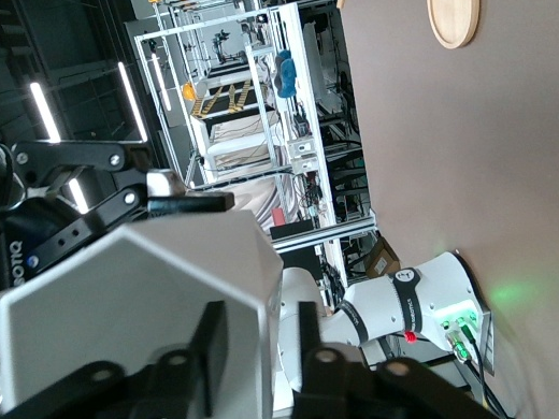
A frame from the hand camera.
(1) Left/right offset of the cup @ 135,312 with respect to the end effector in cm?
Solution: 5.0 to the left
